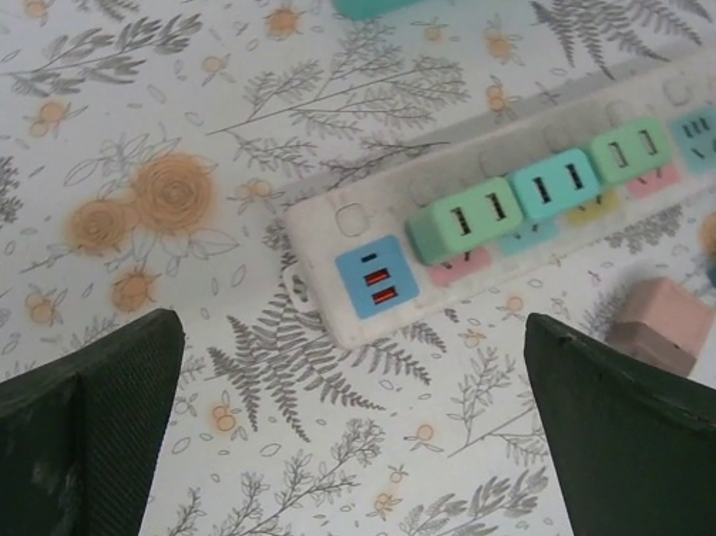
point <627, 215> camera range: 30.8 cm.
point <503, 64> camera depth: 34.1 cm.
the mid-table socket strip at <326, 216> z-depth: 28.1 cm.
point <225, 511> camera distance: 28.5 cm.
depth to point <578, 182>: 25.9 cm.
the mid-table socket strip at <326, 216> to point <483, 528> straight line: 18.9 cm.
